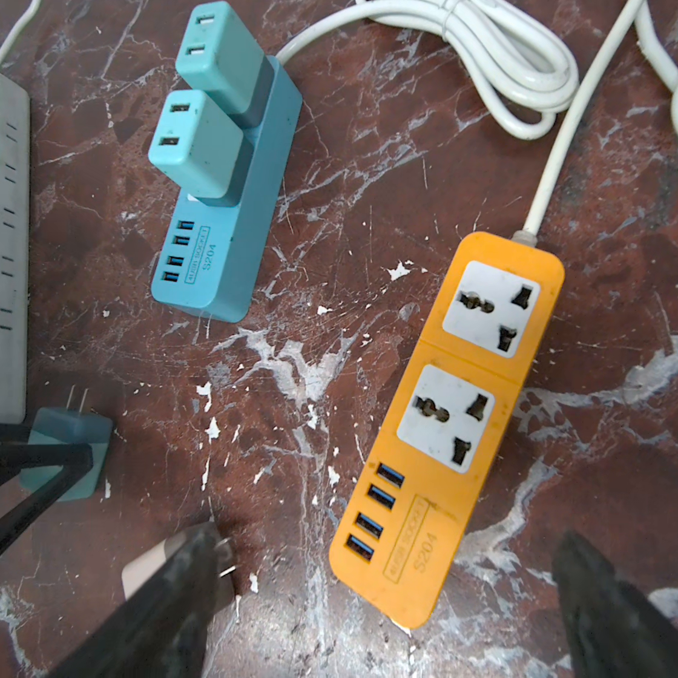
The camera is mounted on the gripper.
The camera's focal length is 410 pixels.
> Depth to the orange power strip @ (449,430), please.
17.8 cm
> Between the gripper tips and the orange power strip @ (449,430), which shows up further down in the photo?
The gripper tips
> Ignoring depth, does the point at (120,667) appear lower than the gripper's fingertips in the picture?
Yes
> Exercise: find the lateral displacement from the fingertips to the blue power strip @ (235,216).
Left by 8.8 cm
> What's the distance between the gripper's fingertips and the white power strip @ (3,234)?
39.1 cm
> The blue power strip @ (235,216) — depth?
24.1 cm
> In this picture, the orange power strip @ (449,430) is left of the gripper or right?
Right
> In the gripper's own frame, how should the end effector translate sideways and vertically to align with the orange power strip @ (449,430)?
Right by 2.8 cm; down by 3.3 cm
